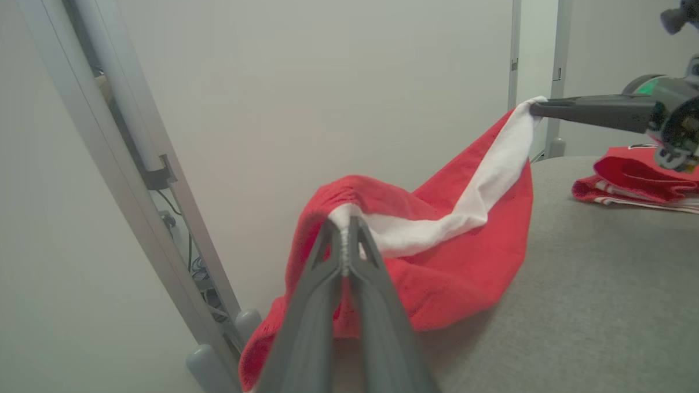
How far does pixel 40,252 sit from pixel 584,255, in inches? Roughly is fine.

Best guess: 21 inches.

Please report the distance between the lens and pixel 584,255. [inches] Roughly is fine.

Depth: 10 inches.

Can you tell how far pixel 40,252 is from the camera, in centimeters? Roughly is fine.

The camera is 28 centimeters from pixel 40,252.

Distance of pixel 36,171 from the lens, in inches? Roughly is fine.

I'd estimate 10 inches.

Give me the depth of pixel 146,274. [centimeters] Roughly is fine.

I'd estimate 35 centimeters.

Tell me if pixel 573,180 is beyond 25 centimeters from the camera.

Yes.

